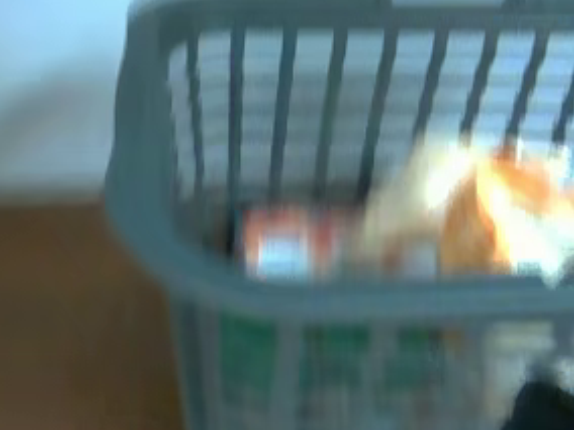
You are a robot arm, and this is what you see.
- What is the depth value of the surface at x=419, y=295?
[A] 24cm
[B] 16cm
- A
- how far between the surface at x=419, y=295 and the surface at x=146, y=366
[A] 15cm
[B] 22cm
[C] 10cm
[D] 33cm
- D
- distance camera the surface at x=146, y=366
[A] 109cm
[B] 51cm
[C] 24cm
[D] 230cm
- B
- Tell me the distance from the viewpoint to the surface at x=542, y=360.
[A] 30cm
[B] 14cm
- A
- Now determine: the surface at x=570, y=368 or the surface at x=421, y=265, which is farther from the camera?
[A] the surface at x=570, y=368
[B] the surface at x=421, y=265
- B
- What's the depth of the surface at x=21, y=414 in this frame?
[A] 46cm
[B] 102cm
- A
- what is distance of the surface at x=488, y=414 to the camera
[A] 33cm
[B] 70cm
[C] 48cm
- A
